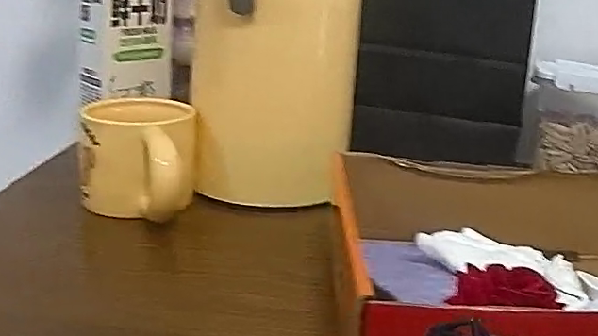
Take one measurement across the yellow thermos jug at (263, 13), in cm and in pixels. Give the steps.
Physical size ≈ 13.3 cm
Opposite edges: (197, 9), (358, 20)
Size in pixels = √((358 - 197)² + (20 - 9)²) = 161 px
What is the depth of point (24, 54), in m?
0.77
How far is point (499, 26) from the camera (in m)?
0.67
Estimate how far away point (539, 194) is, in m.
0.52
